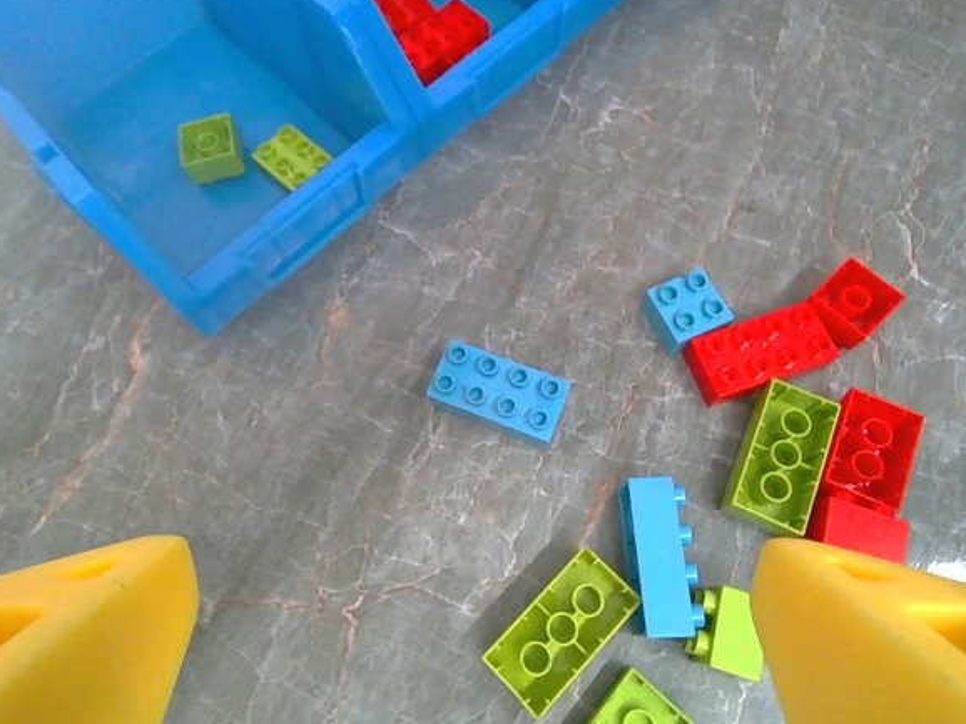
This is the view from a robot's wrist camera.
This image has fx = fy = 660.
1. In the photo, is the yellow-green lego at 209,146 further right or further left than the small red lego at 856,298?
left
2. Pretend the robot grabs the green brick at 540,656 and brings it to the small red lego at 856,298. Does the gripper carry it left or right in the frame?
right
3. what vertical direction in the picture gets the gripper closer to the green brick at 540,656, down or up?
down
